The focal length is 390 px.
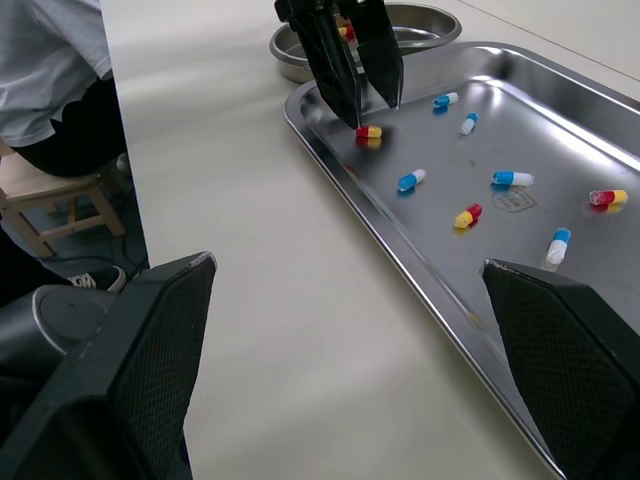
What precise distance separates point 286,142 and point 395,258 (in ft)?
0.480

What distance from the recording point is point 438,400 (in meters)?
0.156

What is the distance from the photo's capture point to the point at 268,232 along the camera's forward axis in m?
0.225

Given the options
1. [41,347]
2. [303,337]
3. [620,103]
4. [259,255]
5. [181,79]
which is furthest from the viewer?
[181,79]

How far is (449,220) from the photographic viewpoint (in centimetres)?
22.2

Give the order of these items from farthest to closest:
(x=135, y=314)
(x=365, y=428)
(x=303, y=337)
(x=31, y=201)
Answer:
(x=31, y=201)
(x=303, y=337)
(x=365, y=428)
(x=135, y=314)

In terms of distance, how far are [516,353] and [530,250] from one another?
5.40 inches

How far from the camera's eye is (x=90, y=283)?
3.545ft

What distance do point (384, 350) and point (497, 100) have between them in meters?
0.235

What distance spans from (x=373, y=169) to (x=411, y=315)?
4.35 inches

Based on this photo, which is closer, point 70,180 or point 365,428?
point 365,428

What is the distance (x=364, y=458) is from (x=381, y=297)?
72 mm

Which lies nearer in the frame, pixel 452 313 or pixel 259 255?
pixel 452 313

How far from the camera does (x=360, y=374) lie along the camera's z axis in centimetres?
16.6

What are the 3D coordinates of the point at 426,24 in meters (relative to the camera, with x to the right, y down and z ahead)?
(0.108, -0.221, 0.390)

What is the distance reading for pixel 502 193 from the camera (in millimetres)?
234

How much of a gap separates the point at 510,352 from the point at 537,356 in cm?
1.2

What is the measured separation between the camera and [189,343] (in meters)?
0.081

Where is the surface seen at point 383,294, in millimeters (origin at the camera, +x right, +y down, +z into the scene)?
(31, 25, 192)

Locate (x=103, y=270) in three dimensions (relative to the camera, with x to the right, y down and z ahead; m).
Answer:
(-0.628, 0.080, 1.123)

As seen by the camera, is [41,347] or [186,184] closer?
[186,184]

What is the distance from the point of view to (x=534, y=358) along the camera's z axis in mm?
79

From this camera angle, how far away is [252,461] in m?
0.147
